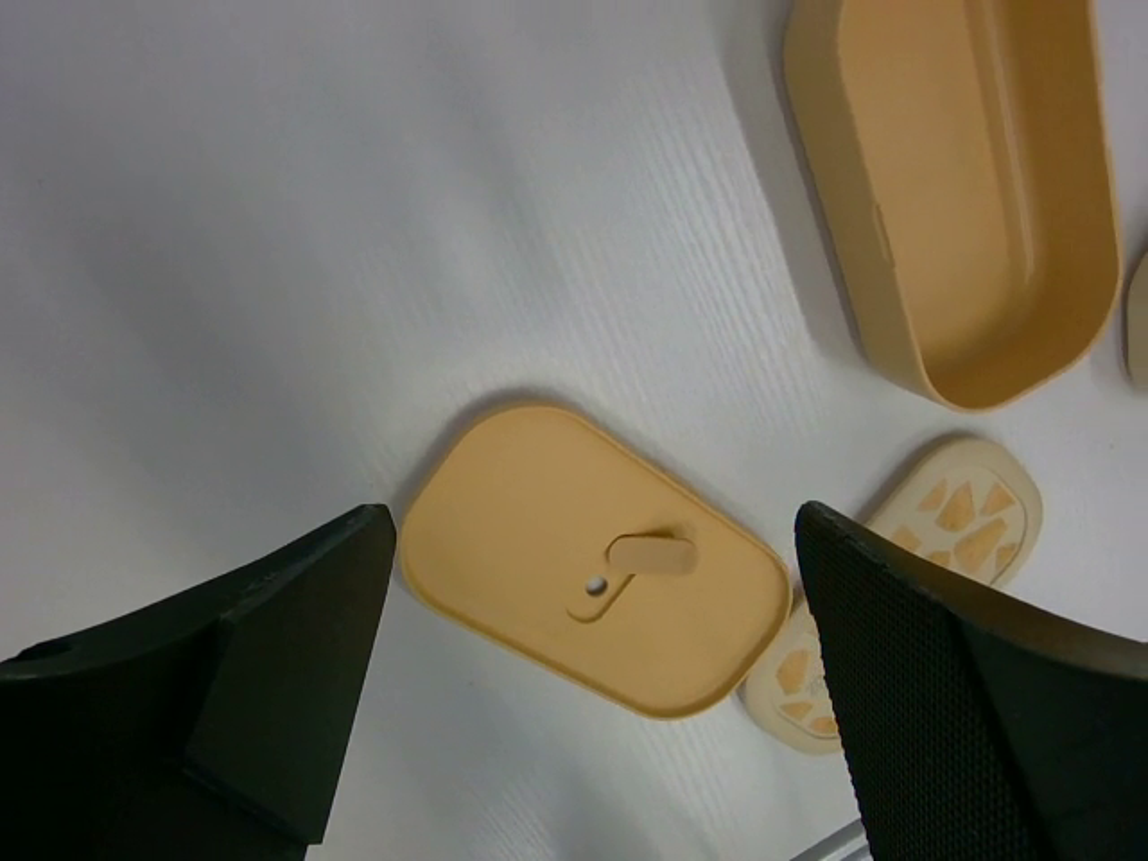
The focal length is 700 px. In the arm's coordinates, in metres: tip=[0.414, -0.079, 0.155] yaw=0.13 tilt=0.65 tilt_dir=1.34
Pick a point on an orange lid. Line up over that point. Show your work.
Orange lid: pixel (591, 560)
Where the gripper would land: (503, 393)
Gap right in the image ≈ 0.034 m
Gap up in the image ≈ -0.076 m
Image right, in the arm's axes = (cos(yaw), sin(yaw)) = (cos(0.13), sin(0.13)) = (0.992, 0.130)
Image up, in the arm's axes = (-sin(yaw), cos(yaw)) = (-0.130, 0.992)
Move = gap right × image right + gap up × image up = 0.034 × (0.992, 0.130) + (-0.076) × (-0.130, 0.992) = (0.044, -0.071) m
Target = tip + move = (0.414, -0.079) + (0.044, -0.071) = (0.458, -0.150) m
Length of the move = √(0.044² + (-0.071)²) = 0.084 m
Already lined up (within 0.02 m)? 0.084 ≥ 0.02, so no
